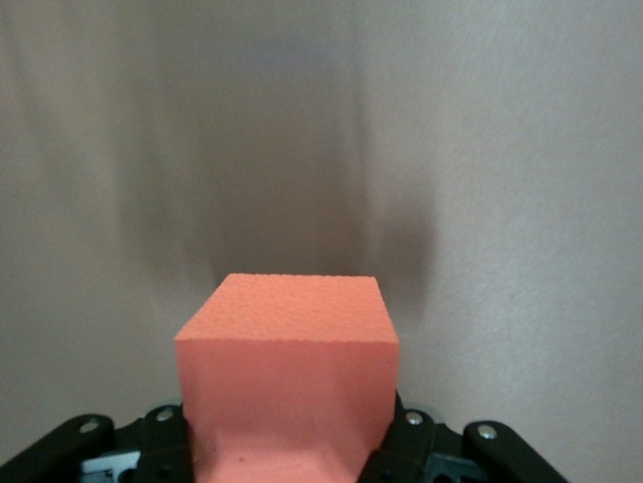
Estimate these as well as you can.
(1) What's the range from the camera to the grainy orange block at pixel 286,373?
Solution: 10.2 cm.
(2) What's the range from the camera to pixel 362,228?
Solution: 17.1 cm.
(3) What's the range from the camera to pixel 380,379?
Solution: 10.2 cm.
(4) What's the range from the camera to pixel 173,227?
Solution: 18.9 cm.
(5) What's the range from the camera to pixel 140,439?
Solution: 10.7 cm.
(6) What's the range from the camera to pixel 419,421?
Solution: 11.3 cm.
